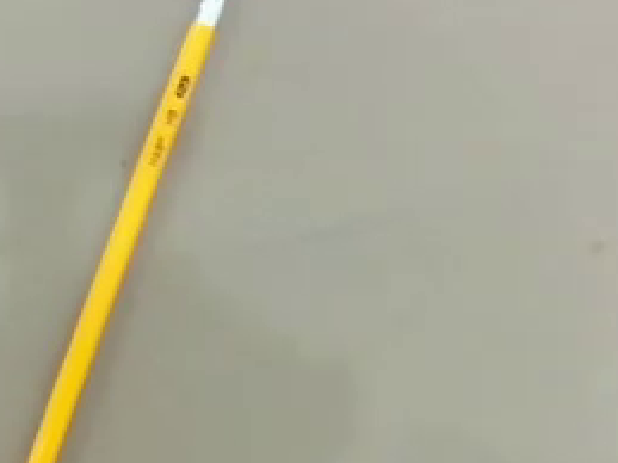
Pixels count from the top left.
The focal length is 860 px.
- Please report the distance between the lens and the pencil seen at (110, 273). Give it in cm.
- about 25.2 cm
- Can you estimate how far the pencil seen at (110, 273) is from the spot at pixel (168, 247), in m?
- about 0.020 m
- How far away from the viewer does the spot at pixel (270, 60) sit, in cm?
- about 27.4 cm
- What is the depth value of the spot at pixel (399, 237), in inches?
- about 11.4 in
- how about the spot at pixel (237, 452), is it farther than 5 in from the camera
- yes
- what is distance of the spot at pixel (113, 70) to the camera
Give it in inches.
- about 10.1 in
